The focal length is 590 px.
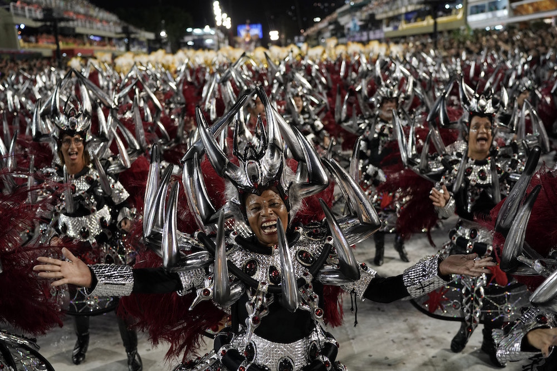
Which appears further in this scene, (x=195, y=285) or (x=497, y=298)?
(x=497, y=298)

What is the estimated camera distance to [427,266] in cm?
221

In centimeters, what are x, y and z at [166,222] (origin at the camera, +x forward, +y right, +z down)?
(208, -39, 13)

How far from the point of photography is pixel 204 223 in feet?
7.35

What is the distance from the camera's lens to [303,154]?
2.16 m

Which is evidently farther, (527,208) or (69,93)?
(69,93)

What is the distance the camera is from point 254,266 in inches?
87.2

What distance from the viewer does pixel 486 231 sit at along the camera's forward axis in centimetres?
355

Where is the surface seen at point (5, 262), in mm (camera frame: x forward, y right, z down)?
(2363, -1096, 311)

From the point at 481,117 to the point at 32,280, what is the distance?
2722mm

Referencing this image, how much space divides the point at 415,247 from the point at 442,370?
8.00 feet

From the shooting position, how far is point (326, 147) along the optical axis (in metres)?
6.62

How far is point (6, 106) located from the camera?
811 centimetres

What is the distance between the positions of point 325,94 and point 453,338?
517 cm

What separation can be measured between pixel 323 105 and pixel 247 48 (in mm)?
36100

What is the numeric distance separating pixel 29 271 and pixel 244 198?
3.09 feet

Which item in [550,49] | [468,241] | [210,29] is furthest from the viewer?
[210,29]

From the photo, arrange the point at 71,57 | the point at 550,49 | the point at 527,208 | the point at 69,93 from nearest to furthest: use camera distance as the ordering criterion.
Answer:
the point at 527,208 → the point at 69,93 → the point at 550,49 → the point at 71,57

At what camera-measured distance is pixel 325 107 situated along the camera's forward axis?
320 inches

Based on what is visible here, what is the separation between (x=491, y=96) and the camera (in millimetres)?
3711

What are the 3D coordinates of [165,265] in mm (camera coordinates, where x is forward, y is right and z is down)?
(2084, -401, 284)

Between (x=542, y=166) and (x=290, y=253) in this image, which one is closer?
(x=290, y=253)

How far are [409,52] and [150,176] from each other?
17.3m
